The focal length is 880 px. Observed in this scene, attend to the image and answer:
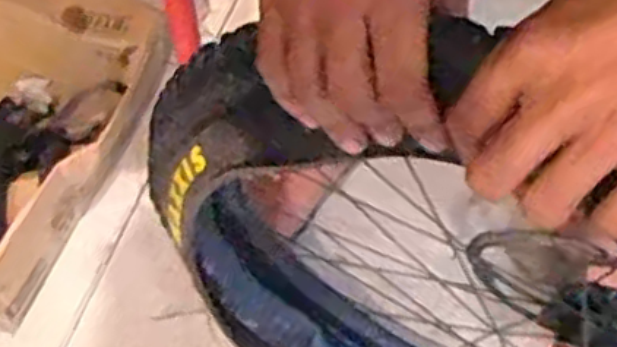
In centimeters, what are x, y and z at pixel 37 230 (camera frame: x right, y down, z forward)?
(-29.6, 6.2, 93.8)

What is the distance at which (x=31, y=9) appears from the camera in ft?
3.33

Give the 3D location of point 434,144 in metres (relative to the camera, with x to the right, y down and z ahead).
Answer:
(0.058, -0.014, 0.413)

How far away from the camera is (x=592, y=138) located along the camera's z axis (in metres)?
0.33

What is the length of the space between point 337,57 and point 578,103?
10.6 centimetres

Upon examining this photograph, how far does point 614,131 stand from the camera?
323mm

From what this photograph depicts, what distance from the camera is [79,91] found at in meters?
1.11

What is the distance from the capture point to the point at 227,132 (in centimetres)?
50.0

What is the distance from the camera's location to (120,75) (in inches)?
44.37

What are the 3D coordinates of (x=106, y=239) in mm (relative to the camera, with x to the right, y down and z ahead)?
(-242, 78, 1031)

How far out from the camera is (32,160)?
3.399 feet

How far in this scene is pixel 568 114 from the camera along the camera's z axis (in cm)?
32.9

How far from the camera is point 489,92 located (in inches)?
13.79

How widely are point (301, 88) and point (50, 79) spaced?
78.0 centimetres
